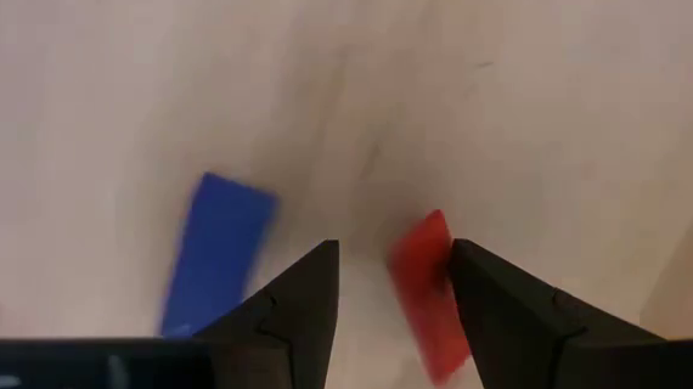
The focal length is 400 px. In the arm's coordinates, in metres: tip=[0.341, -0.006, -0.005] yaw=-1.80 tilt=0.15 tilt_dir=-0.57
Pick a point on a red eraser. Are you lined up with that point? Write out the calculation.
Red eraser: pixel (428, 294)
Where the gripper would land: (402, 253)
Error right in the image ≈ 0.008 m
Error up in the image ≈ -0.012 m
Image right, in the arm's axes = (cos(yaw), sin(yaw)) = (cos(-1.80), sin(-1.80)) = (-0.227, -0.974)
Image up, in the arm's axes = (-sin(yaw), cos(yaw)) = (0.974, -0.227)
Move = error right × image right + error up × image up = 0.008 × (-0.227, -0.974) + (-0.012) × (0.974, -0.227) = (-0.014, -0.005) m
Goal = tip + move = (0.341, -0.006) + (-0.014, -0.005) = (0.327, -0.011) m
Length of the move = √((-0.014)² + (-0.005)²) = 0.015 m
Lined up (within 0.02 m)? 0.015 < 0.02, so yes
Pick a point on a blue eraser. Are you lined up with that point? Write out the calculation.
Blue eraser: pixel (217, 253)
Where the gripper would land: (402, 253)
Error right in the image ≈ -0.049 m
Error up in the image ≈ 0.001 m
Image right, in the arm's axes = (cos(yaw), sin(yaw)) = (cos(-1.80), sin(-1.80)) = (-0.227, -0.974)
Image up, in the arm's axes = (-sin(yaw), cos(yaw)) = (0.974, -0.227)
Move = error right × image right + error up × image up = -0.049 × (-0.227, -0.974) + 0.001 × (0.974, -0.227) = (0.012, 0.047) m
Goal = tip + move = (0.341, -0.006) + (0.012, 0.047) = (0.353, 0.041) m
Length of the move = √(0.012² + 0.047²) = 0.049 m
Lined up (within 0.02 m)? 0.049 ≥ 0.02, so no
